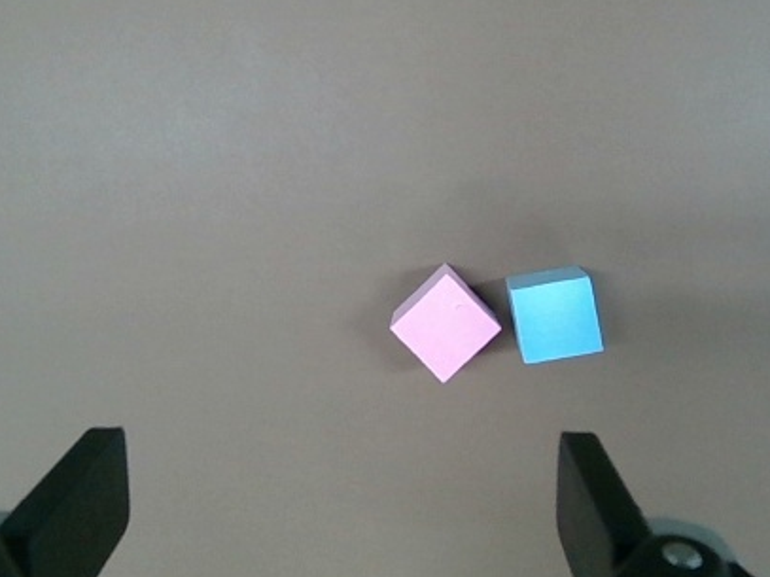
The distance separating the blue block seen at (555,314) from the fingertips is 42.2 cm.
The arm's lateral step to align the jaws with the pink block seen at (445,322) is 5.4 cm to the right.
The axial distance from the jaws to the pink block seen at (445,322) is 39.8 cm.
